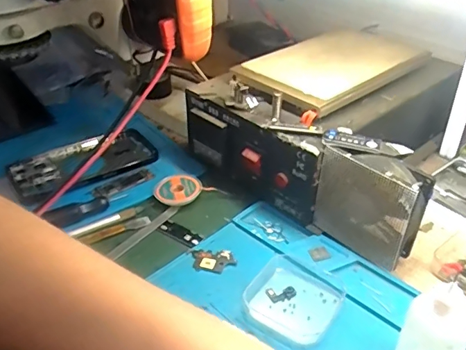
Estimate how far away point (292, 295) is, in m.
0.341
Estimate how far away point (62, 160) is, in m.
0.494
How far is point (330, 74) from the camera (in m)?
0.463
